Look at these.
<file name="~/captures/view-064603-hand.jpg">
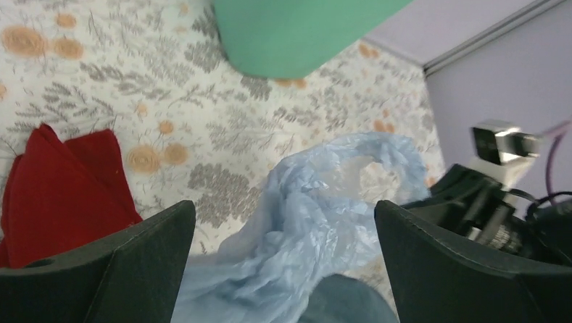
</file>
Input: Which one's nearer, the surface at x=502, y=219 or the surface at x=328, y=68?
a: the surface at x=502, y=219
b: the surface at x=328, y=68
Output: a
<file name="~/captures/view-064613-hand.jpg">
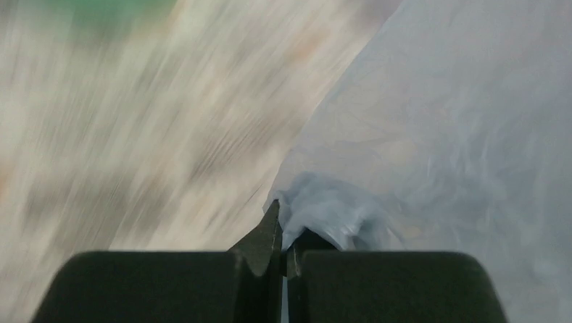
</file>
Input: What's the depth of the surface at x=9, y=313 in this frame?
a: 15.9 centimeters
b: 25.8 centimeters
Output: b
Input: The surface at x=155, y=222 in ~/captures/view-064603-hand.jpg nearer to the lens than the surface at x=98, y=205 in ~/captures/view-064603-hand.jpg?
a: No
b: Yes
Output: b
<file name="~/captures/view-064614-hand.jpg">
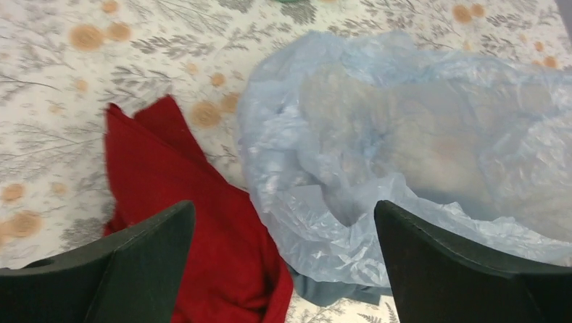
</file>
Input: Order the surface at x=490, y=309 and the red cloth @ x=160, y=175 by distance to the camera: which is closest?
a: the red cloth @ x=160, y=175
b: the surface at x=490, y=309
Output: b
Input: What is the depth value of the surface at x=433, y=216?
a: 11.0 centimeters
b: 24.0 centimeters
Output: b
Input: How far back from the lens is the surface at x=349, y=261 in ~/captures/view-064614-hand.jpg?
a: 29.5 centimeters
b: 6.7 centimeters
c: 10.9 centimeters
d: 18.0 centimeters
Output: a
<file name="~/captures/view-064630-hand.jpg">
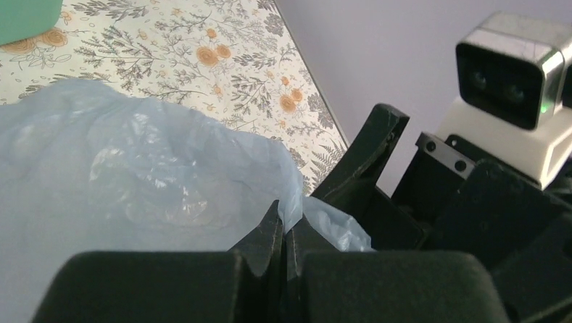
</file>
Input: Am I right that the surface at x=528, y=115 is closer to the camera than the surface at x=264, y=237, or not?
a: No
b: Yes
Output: a
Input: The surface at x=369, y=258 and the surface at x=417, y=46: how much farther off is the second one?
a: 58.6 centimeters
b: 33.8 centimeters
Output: a
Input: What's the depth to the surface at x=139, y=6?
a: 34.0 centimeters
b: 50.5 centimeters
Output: b
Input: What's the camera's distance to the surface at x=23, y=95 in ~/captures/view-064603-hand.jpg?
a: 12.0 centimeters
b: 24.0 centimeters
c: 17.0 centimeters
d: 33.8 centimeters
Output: d
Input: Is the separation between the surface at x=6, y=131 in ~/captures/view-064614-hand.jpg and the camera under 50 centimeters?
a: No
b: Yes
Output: b
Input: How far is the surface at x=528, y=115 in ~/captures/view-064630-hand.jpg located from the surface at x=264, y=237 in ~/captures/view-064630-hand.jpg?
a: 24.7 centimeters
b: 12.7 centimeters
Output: b
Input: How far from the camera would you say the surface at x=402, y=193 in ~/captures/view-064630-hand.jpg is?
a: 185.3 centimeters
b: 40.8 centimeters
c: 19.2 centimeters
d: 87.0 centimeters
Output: c
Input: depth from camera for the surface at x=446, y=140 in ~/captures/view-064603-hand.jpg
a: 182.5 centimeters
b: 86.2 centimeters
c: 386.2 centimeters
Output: b
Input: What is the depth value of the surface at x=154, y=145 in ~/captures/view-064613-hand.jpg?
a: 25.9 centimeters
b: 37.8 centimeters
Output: b
